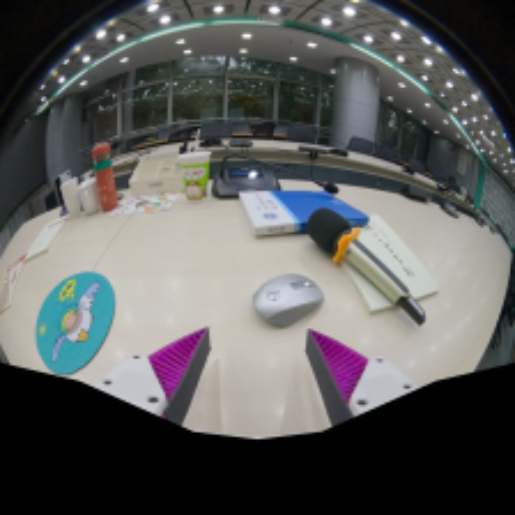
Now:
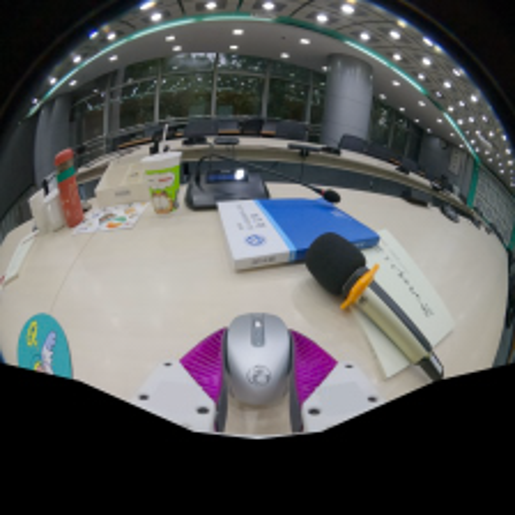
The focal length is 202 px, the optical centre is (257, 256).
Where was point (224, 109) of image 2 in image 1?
[235, 111]
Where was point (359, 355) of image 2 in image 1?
[348, 293]
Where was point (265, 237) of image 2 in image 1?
[277, 215]
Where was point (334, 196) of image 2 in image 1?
[333, 188]
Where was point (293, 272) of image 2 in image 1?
[298, 239]
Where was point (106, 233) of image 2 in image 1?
[144, 214]
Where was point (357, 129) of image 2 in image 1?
[365, 132]
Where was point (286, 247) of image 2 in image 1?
[293, 220]
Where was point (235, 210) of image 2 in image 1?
[254, 197]
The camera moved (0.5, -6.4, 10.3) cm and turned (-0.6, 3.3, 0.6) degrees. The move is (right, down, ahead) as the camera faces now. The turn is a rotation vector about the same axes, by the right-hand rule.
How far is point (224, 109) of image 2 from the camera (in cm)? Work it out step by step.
Match in image 1: (235, 111)
Lens distortion: too large to triangulate
Depth by eye ≈ 380.1 cm
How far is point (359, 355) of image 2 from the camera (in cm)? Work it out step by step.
Match in image 1: (348, 293)
Lens distortion: too large to triangulate
Depth by eye ≈ 19.5 cm
